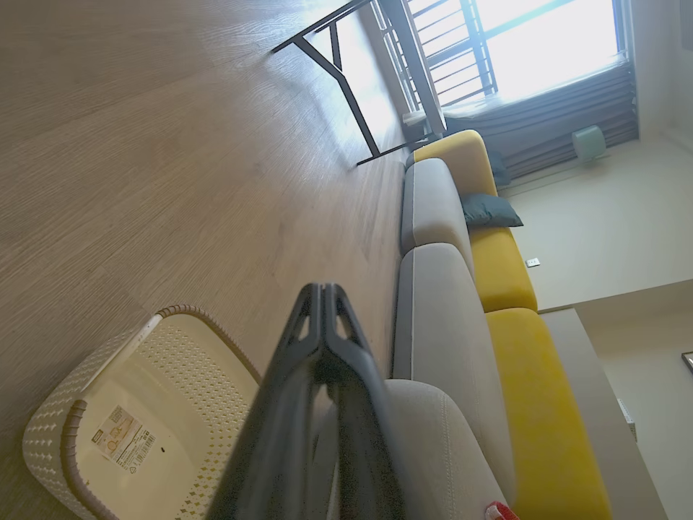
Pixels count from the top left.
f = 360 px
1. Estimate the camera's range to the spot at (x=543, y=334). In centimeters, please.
187.7 centimeters
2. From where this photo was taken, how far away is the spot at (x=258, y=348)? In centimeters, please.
76.7 centimeters
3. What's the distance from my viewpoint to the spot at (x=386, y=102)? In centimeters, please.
294.0 centimeters
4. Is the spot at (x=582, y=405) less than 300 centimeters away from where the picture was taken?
yes
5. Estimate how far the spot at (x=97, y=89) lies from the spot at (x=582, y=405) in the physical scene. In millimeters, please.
2244 millimeters
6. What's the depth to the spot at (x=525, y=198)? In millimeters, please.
3315 millimeters
